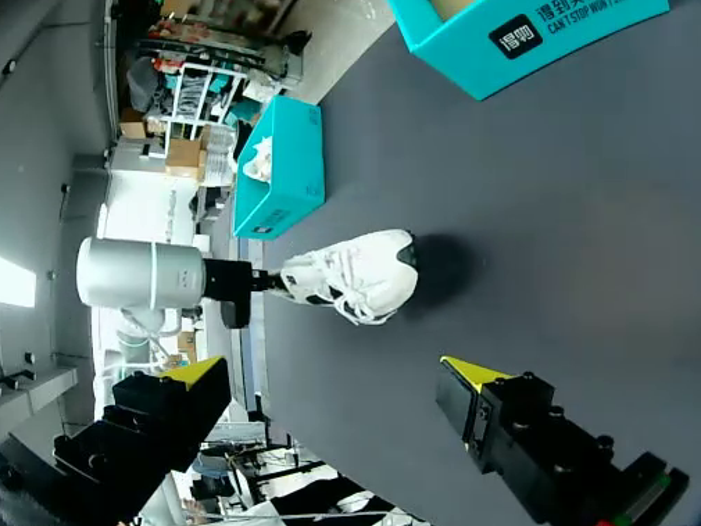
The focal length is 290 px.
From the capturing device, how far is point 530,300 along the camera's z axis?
11.34 inches

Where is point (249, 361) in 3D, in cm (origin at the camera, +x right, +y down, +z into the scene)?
(-50.3, 49.9, 134.4)

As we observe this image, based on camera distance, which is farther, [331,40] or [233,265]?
[331,40]

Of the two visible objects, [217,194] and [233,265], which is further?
[217,194]

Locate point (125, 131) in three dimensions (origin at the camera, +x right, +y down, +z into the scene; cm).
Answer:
(-368.3, -217.0, 337.4)

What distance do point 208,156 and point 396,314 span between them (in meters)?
2.870

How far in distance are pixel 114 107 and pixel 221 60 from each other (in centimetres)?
252.0

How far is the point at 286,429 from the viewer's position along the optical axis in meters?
0.841

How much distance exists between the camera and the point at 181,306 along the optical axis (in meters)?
0.365

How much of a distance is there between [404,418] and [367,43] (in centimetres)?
249.9

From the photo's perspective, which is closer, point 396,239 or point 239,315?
point 396,239

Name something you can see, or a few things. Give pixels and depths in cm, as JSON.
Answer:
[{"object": "sneaker", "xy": [357, 275], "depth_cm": 34.5}]

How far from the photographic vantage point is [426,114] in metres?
0.423

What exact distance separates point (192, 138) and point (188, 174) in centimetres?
178.3

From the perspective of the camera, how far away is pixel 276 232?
2.907 feet

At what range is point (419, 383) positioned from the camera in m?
0.417

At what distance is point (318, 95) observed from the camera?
2.499 meters

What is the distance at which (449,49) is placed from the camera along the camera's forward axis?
0.248m
